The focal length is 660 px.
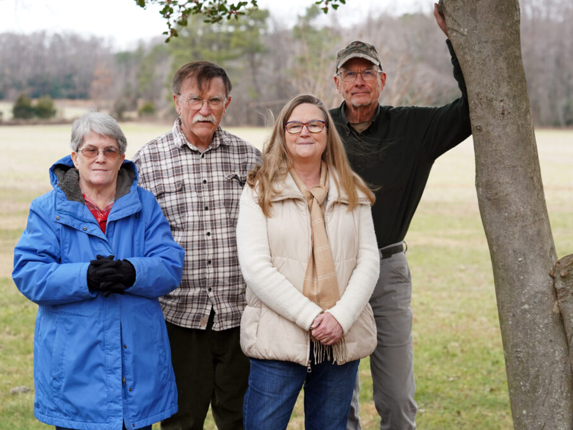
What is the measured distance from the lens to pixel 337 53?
13.3 feet

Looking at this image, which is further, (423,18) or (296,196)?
(423,18)

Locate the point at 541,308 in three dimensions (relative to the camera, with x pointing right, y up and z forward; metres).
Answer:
(1.12, -0.41, 2.85)

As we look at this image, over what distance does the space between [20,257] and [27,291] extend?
16 centimetres

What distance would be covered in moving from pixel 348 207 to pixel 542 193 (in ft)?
3.00

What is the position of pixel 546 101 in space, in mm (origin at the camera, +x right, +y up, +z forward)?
(28014, 12208, 69899)

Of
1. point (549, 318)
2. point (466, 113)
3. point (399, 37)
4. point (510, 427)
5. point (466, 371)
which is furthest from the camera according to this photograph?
point (399, 37)

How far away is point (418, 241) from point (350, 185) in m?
11.3

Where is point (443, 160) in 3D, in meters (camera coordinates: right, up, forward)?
(8.86, 3.09, 36.79)

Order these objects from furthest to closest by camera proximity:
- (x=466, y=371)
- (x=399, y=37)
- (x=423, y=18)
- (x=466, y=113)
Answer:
(x=423, y=18), (x=399, y=37), (x=466, y=371), (x=466, y=113)

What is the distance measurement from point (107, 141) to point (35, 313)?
5676 millimetres

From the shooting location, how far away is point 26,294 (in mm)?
2886

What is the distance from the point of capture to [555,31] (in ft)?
250

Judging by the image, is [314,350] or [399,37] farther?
[399,37]

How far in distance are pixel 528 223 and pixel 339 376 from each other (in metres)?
1.12

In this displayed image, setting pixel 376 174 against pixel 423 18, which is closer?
pixel 376 174

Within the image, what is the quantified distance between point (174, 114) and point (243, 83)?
23.6 ft

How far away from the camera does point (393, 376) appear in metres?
3.77

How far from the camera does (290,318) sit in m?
2.99

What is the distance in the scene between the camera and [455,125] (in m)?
3.57

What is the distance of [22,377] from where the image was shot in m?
5.86

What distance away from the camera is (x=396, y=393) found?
3762 millimetres

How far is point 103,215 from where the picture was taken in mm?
3103
